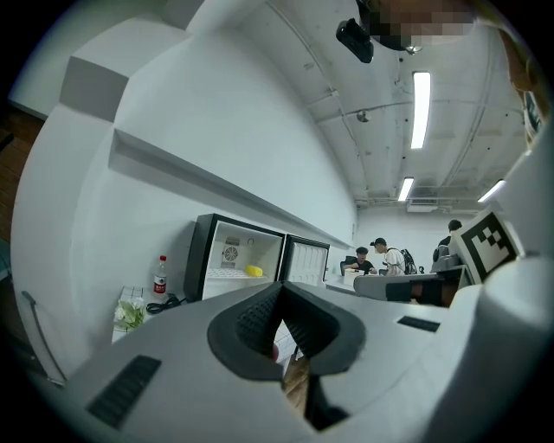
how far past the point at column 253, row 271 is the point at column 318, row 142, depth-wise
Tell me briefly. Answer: It's 1.1 metres deeper.
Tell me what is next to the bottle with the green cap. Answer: The bottle's cap is red, not green; a black cable is next to it.
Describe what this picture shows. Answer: A fisheye view past dark gripper jaws shows a small open fridge-like box with a yellow item inside, a bottle with a red cap beside it, and people in the background of a white room with ceiling lights.
